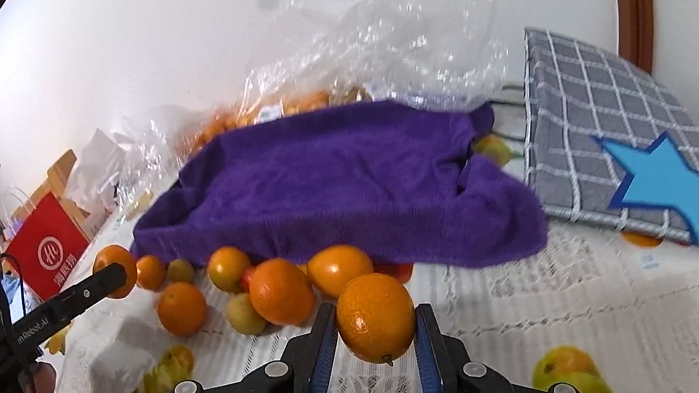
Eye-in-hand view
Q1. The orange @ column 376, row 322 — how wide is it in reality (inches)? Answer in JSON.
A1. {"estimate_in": 1.1}

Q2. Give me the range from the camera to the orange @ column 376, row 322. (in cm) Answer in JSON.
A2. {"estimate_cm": 9.8}

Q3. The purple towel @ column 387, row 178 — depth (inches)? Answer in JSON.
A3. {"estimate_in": 10.3}

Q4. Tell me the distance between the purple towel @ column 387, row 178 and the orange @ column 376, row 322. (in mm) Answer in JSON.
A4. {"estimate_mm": 183}

